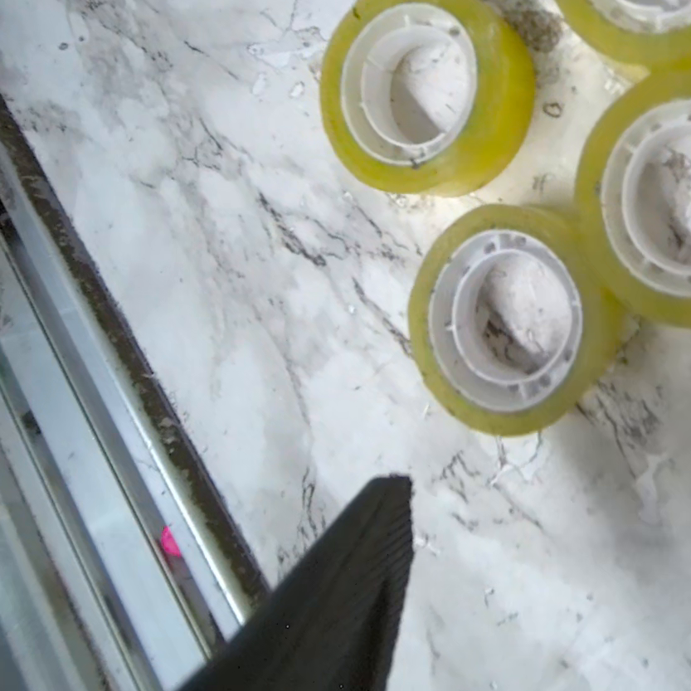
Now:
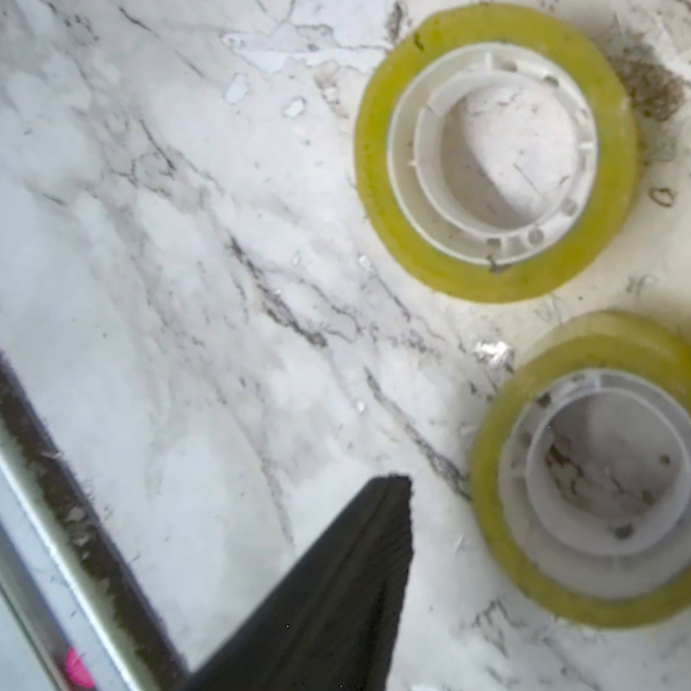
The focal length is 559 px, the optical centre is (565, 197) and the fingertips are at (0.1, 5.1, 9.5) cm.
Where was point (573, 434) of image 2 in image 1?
[503, 310]
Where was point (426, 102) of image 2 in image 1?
[367, 58]
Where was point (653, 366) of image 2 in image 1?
[535, 226]
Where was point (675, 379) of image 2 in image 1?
[546, 232]
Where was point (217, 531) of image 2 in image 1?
[259, 422]
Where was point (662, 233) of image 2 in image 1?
[555, 138]
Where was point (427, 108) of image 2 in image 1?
[369, 62]
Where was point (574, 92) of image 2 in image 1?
[463, 31]
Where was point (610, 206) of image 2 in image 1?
[493, 108]
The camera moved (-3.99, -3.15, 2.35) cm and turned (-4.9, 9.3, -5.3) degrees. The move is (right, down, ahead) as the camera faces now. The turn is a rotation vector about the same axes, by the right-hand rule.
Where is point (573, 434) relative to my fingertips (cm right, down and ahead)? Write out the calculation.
Same point in image 1: (503, 310)
Lens distortion: small
With the camera's turn undone = (503, 310) rotated by (4.9, -9.3, 5.3) degrees = (402, 253)
Parallax in y = 253 - 434 = -181 px
Pixels from centre = 253 - 197 = 56 px
Depth = (focal length * move down - pixels from centre * move ahead) / parallax = (559 * (-3.15) - 56 * 2.35) / (-181) = (-1760.85 - 131.6) / (-181) = -1892.45 / (-181) = 10.5 cm
Right of the camera: about 0.2 cm
Down from the camera: about 4.1 cm
Offset = (right, down, depth) - fingertips = (0.2, 4.1, 10.5) - (0.1, 5.1, 9.5) = (0.1, -1.0, 1.0) cm
Would closing now pinch that exact spot? maybe
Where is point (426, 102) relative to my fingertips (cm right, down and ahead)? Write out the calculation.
Same point in image 1: (367, 58)
Lens distortion: small
With the camera's turn undone = (367, 58) rotated by (4.9, -9.3, 5.3) degrees = (268, -31)
Parallax in x = 268 - 426 = -158 px
Pixels from centre = 268 - 565 = -297 px
Depth = (focal length * move right - pixels from centre * move ahead) / parallax = (559 * (-3.99) - (-297) * 2.35) / (-158) = (-2230.41 - (-697.95)) / (-158) = -1532.46 / (-158) = 9.7 cm
Right of the camera = (x - centre x) * depth / focal length = (426 - 565) * 9.7 / 559 = -2.4 cm
Down from the camera = (y - centre y) * depth / focal length = (102 - 197) * 9.7 / 559 = -1.6 cm
Offset = (right, down, depth) - fingertips = (-2.4, -1.6, 9.7) - (0.1, 5.1, 9.5) = (-2.5, -6.7, 0.2) cm
Would closing now pinch that exact spot? no
